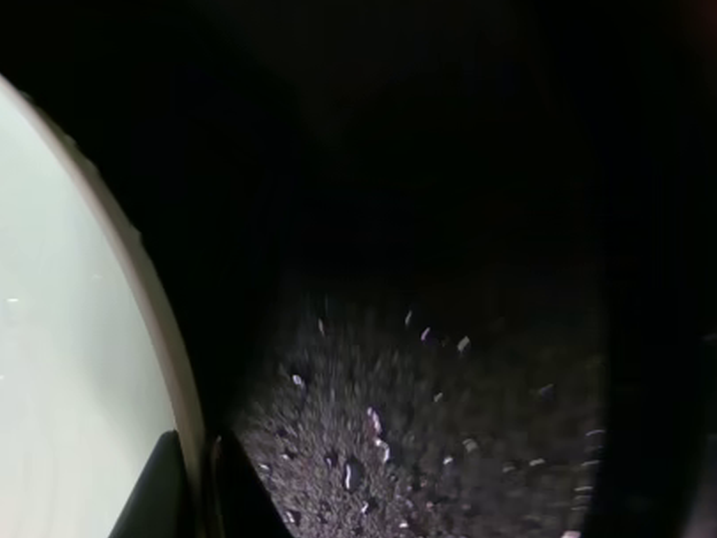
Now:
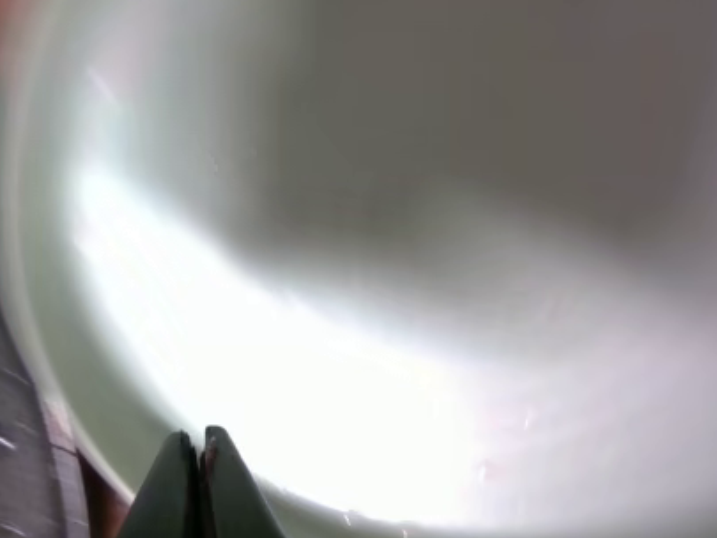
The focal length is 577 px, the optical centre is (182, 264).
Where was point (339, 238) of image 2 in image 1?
out of view
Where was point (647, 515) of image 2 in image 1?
out of view
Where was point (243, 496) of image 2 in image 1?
on the gripper
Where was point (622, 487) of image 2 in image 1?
out of view
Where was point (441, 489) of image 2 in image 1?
out of view
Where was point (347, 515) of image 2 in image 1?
out of view
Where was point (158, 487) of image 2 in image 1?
on the gripper
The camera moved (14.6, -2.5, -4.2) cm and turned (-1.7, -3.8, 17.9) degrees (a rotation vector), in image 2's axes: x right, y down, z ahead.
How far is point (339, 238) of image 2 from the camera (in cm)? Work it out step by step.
In image 1: out of view, so can't triangulate
Estimated depth ≈ 13.3 cm
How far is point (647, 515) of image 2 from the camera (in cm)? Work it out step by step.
In image 1: out of view, so can't triangulate
Estimated depth ≈ 12.8 cm
